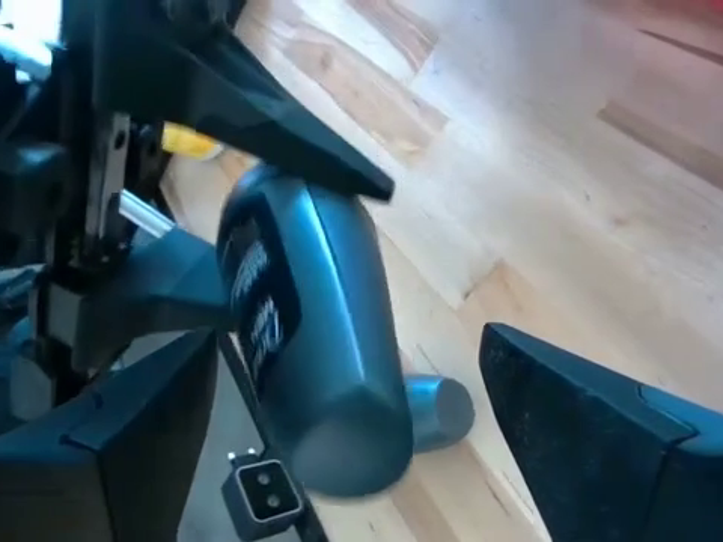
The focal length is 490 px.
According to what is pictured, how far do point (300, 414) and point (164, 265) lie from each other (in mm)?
94

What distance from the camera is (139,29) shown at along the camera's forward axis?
10.1 cm

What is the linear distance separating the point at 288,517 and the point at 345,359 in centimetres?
31.4

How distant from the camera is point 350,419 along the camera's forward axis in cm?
7.9

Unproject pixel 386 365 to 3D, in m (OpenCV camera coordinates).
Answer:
(0.004, 0.016, 0.083)

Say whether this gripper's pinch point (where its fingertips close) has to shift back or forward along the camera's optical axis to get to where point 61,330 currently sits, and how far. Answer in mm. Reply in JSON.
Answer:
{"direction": "forward", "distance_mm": 29}

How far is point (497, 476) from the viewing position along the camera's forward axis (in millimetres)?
281

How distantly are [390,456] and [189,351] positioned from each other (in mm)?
40

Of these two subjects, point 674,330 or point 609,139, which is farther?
point 609,139

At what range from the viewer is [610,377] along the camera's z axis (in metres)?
0.083

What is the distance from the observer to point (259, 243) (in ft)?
0.365

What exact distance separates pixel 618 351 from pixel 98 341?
0.232m

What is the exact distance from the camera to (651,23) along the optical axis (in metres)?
0.259

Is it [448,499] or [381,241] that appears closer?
[448,499]

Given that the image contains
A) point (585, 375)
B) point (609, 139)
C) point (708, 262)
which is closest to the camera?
point (585, 375)

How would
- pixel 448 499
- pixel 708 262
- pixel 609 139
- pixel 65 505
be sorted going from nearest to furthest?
pixel 65 505 → pixel 708 262 → pixel 609 139 → pixel 448 499

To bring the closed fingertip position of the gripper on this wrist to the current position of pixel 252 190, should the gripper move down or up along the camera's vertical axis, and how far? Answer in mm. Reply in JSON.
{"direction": "up", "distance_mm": 39}

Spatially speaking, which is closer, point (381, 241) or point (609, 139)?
point (609, 139)

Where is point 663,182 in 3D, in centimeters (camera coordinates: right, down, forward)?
(14.3, -4.2, 24.7)

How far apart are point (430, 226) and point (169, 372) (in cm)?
26.8

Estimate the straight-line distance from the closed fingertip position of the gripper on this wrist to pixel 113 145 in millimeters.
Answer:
91

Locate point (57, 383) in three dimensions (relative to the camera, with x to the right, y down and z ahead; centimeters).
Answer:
(-9.6, 3.5, 14.5)

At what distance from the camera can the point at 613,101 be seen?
0.266m

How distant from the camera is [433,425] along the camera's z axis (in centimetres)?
26.4

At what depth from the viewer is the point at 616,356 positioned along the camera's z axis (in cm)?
25.0

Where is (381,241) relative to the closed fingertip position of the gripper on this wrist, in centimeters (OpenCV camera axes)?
(1.4, -3.9, 24.7)

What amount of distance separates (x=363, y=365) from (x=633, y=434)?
38 millimetres
